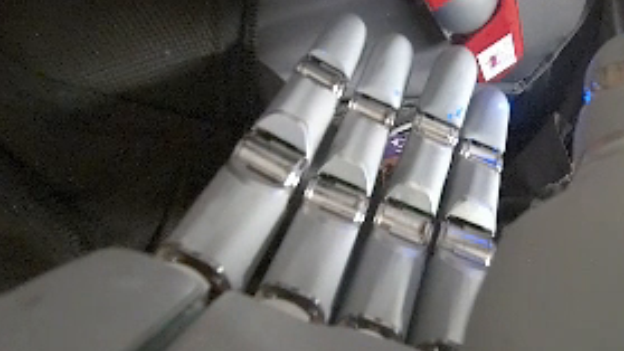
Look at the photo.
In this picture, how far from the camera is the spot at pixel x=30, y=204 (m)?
0.168 m
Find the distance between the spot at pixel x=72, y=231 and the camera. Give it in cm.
17.2 cm
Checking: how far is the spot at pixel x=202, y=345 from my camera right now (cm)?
6.8 cm
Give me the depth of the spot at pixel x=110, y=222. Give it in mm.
178 mm
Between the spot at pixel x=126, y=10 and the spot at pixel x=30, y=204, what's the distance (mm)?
64 mm
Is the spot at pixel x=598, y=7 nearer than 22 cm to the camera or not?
no
